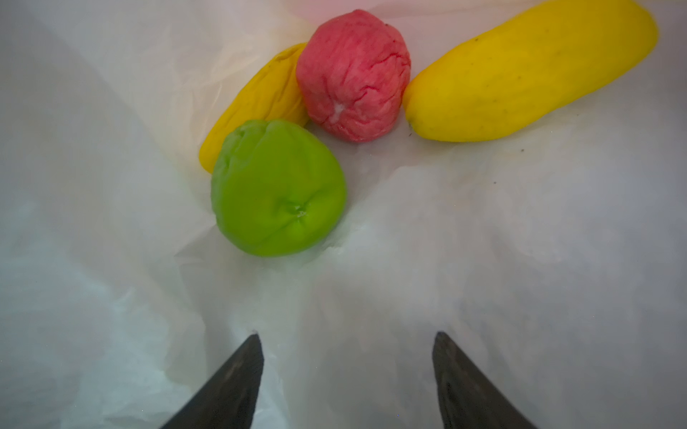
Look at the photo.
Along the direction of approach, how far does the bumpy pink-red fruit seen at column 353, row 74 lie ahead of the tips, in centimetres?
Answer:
8.7
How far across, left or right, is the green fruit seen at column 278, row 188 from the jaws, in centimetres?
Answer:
left: 3.2
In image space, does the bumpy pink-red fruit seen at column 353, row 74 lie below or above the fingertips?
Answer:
above
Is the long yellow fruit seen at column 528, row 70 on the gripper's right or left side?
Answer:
right
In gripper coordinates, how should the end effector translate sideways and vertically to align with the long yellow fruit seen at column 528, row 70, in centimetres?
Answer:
right: 9.0, up: 9.1
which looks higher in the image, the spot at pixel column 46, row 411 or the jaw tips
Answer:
the jaw tips
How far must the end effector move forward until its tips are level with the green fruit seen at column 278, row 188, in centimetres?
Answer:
5.1
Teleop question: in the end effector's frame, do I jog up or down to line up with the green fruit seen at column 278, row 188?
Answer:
up
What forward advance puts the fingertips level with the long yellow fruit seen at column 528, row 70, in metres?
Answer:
0.070
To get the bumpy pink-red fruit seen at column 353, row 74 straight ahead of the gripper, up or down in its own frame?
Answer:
up
